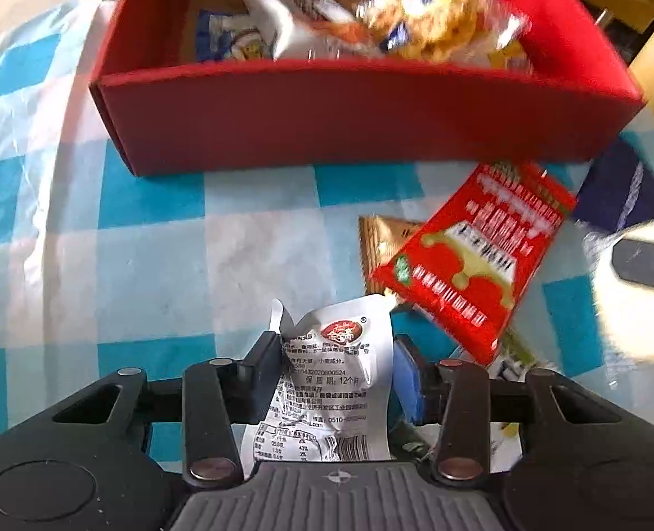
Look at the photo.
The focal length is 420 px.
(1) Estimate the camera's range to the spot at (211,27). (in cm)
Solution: about 22.3 cm
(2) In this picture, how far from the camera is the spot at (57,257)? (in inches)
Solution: about 7.0 in
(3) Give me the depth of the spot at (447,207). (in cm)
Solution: about 19.8 cm
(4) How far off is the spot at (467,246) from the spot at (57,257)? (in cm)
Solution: about 19.9 cm
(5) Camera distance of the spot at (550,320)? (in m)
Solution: about 0.203 m
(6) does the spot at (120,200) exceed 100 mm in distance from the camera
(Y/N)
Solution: Y
